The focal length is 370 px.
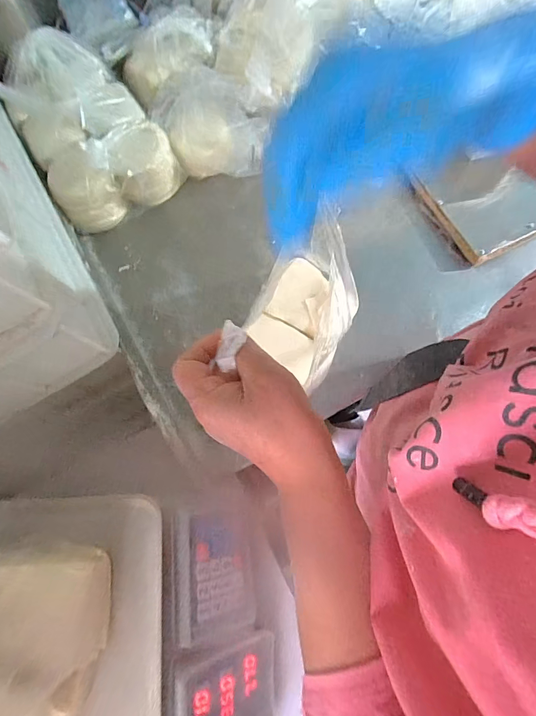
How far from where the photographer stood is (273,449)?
217 millimetres

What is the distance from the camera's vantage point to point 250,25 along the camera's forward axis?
23.79 inches

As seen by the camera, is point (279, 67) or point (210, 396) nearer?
point (210, 396)

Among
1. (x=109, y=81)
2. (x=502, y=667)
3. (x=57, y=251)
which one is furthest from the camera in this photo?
(x=109, y=81)

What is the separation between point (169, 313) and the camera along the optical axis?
54.1 centimetres

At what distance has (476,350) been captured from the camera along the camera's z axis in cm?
23.9

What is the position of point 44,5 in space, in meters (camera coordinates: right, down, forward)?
(-0.358, -0.563, 0.608)

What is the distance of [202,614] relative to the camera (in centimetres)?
38.7

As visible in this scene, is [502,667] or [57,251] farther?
[57,251]

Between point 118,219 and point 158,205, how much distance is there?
0.065 m

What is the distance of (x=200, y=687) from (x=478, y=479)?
0.376 m

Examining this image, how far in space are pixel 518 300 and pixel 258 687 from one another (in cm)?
47.9

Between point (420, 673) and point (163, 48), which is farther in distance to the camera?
point (163, 48)

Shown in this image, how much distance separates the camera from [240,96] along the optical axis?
575 millimetres

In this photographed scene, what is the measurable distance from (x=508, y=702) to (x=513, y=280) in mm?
547

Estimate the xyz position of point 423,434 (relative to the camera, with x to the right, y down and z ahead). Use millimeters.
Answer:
(76, 38, 182)

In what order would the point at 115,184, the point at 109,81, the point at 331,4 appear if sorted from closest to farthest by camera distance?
the point at 115,184, the point at 109,81, the point at 331,4

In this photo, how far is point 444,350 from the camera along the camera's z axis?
29.2 centimetres

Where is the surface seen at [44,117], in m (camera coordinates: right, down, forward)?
(-0.319, -0.341, 0.535)

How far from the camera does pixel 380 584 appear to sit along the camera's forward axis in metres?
0.210

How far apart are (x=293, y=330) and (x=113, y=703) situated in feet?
1.390

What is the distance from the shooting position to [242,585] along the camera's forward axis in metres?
0.437

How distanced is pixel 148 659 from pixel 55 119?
2.240ft
